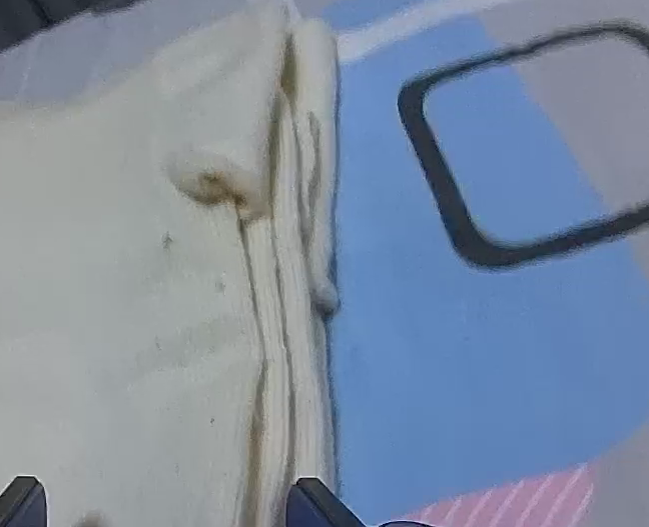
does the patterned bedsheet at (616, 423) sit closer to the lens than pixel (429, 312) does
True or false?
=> true
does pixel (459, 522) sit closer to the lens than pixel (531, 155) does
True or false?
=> true
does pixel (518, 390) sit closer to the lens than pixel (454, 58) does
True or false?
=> true
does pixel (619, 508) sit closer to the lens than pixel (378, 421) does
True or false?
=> true
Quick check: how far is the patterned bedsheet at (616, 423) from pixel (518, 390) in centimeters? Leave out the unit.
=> 2.7
